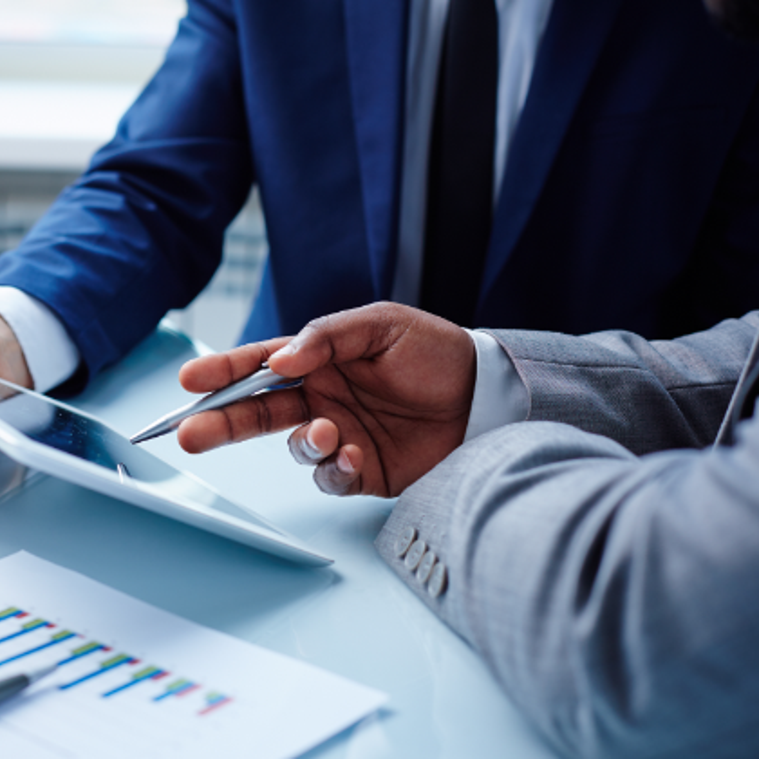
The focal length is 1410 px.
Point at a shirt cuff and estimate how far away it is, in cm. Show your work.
Position in the image: (496, 389)
Opposite edges: (490, 335), (497, 427)
Apparent size = √((497 − 490)² + (427 − 335)²) = 92 px
Physical size ≈ 4.4 cm
Distance = focal length × physical size / apparent size = 1410 × 4.4 / 92 = 67.4 cm
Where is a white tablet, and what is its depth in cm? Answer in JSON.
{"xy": [73, 445], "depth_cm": 57.1}
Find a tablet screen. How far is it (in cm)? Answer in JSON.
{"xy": [73, 431], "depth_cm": 60.0}
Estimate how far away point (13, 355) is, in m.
0.740
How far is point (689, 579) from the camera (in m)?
0.467
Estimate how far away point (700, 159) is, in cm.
89.8
